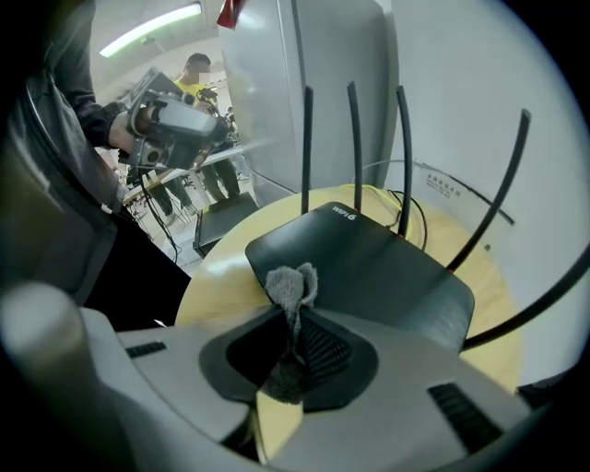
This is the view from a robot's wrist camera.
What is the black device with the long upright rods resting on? a round yellowish table
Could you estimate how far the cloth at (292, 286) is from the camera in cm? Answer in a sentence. Its depth is about 10.6 centimetres.
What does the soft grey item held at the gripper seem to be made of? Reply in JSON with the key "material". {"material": "fabric"}
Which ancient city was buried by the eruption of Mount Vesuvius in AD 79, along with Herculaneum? Pompeii
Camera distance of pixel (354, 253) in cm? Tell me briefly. Approximately 15.0 centimetres.
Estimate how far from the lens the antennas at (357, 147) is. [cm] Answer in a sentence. It's 16.8 centimetres away.
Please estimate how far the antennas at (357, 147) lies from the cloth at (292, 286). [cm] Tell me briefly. Just about 19.5 centimetres.
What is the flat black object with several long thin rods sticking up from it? a Wi-Fi router
